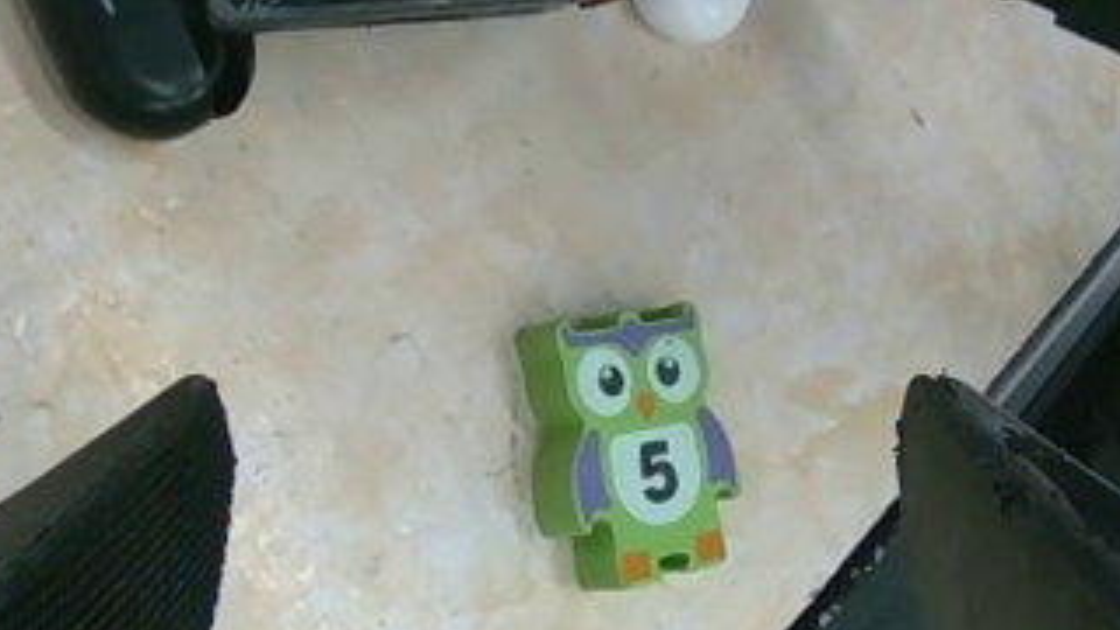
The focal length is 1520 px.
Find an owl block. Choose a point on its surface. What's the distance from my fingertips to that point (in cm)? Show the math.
Where the fingertips would meet: pixel (567, 418), depth ≈ 14.9 cm
Owl block: pixel (638, 463), depth ≈ 39.0 cm
Ahead = object depth − fingertip depth = 39.0 − 14.9 = 24.1 cm
Right of the fingertips ≈ 1.8 cm
Down from the fingertips ≈ 4.3 cm
Straight-line distance = √(ahead² + right² + down²) = √(24.1² + 1.8² + 4.3²) = 24.5 cm
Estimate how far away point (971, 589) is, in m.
0.12
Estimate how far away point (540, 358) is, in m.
0.39
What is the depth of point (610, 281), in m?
0.42
